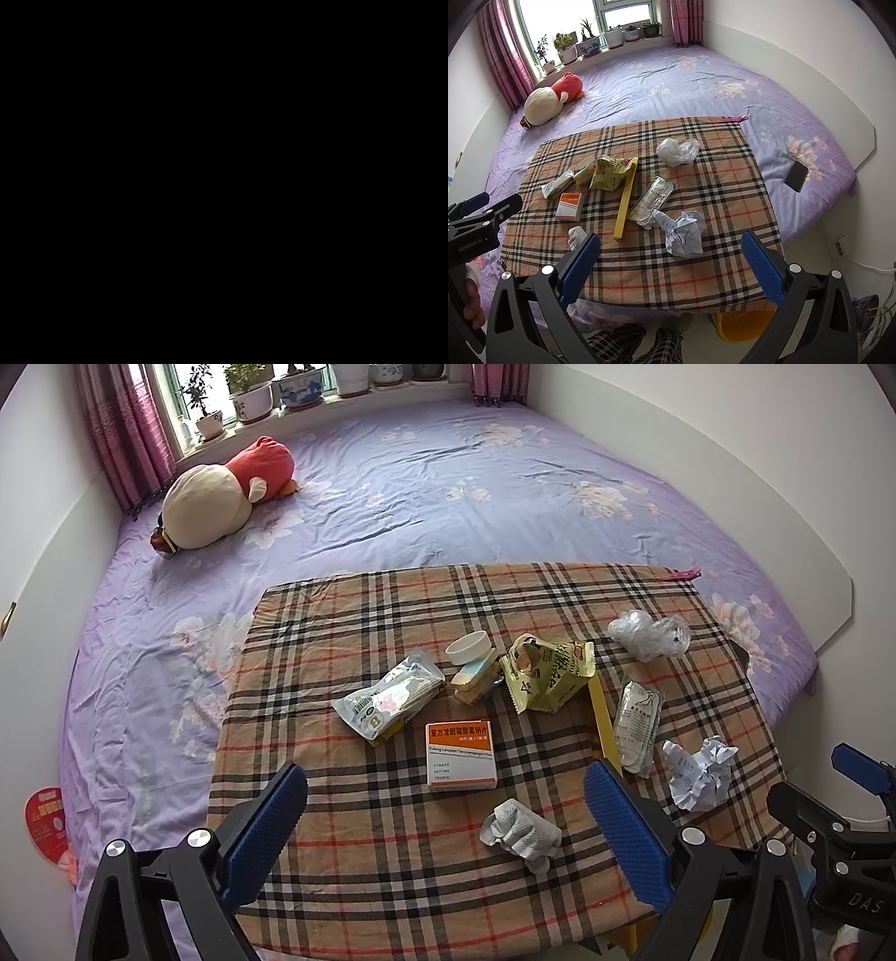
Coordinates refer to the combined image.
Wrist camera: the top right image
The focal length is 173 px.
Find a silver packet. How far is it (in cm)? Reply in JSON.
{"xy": [653, 201], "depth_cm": 26.8}
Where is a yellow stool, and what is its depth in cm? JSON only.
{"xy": [739, 324], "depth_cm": 52.0}
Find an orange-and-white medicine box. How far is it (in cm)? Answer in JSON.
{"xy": [570, 206], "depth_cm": 26.5}
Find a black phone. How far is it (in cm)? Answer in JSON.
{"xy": [796, 176], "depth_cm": 56.4}
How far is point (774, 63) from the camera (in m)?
0.79
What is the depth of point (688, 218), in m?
0.20
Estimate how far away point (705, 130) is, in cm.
36.5
